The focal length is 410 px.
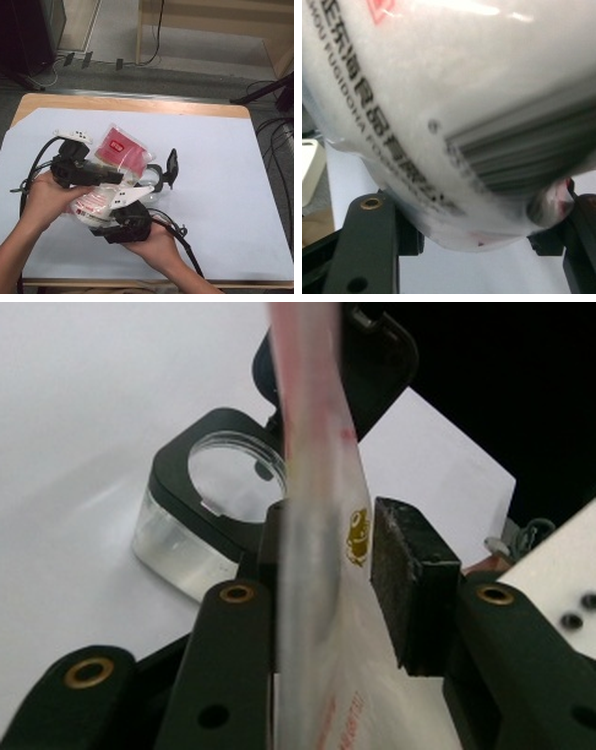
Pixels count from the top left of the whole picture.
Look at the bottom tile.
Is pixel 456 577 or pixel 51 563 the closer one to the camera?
pixel 456 577

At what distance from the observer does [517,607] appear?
0.068 meters

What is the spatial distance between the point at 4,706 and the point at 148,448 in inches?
6.81

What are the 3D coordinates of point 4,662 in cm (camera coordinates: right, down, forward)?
(-13.9, 6.5, 19.1)

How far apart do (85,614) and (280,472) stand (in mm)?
131

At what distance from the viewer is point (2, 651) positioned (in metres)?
0.193

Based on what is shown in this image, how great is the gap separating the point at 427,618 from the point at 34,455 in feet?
0.851

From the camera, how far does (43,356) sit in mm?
284

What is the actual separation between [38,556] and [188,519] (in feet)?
0.329

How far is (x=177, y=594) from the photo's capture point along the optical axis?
0.800 feet

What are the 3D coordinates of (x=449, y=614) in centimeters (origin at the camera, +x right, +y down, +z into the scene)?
(2.9, 1.7, 7.6)

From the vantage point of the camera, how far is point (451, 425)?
487mm

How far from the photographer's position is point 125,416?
11.45 inches

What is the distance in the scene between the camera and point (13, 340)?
0.280 metres

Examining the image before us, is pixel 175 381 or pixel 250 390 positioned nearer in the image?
pixel 175 381

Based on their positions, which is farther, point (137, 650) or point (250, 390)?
point (250, 390)

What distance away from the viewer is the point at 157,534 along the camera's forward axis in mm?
212
